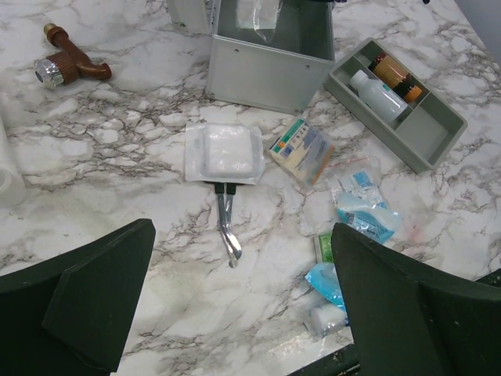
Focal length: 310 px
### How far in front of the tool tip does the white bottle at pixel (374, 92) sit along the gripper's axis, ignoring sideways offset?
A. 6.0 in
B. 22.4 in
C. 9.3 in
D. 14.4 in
D

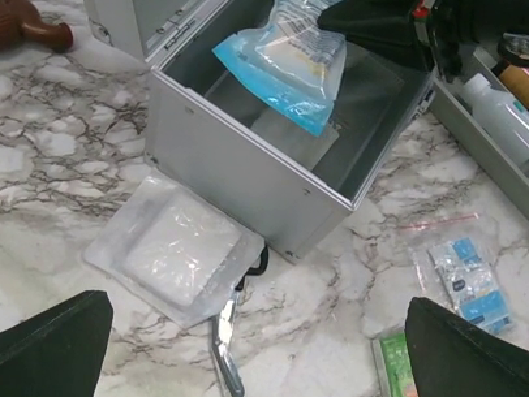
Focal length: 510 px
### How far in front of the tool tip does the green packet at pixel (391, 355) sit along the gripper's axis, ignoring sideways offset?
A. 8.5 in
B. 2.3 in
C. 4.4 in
C

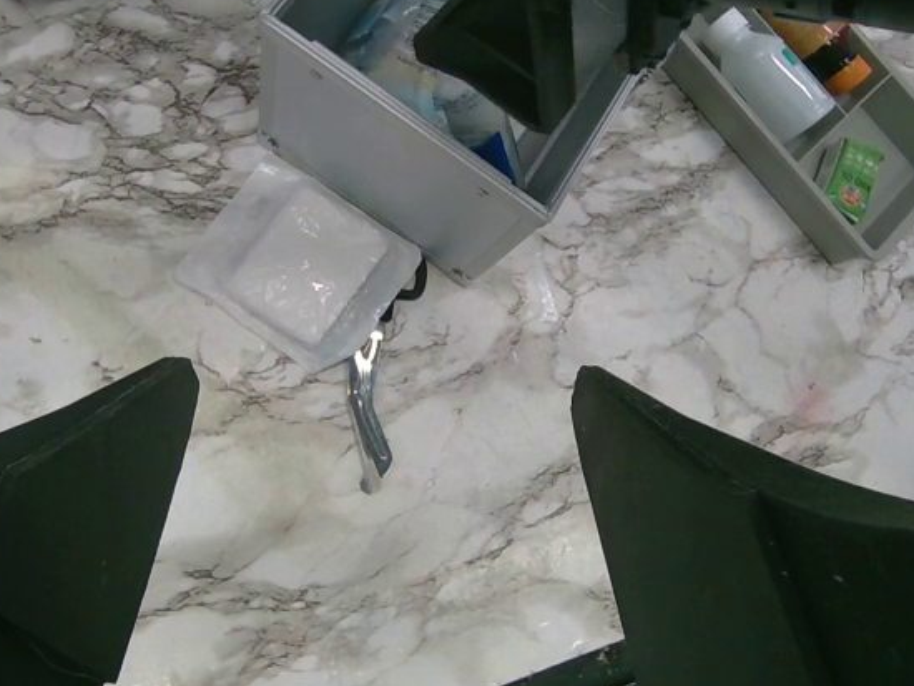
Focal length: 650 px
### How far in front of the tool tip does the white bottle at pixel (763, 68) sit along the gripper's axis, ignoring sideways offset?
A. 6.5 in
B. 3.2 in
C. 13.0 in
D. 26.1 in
C

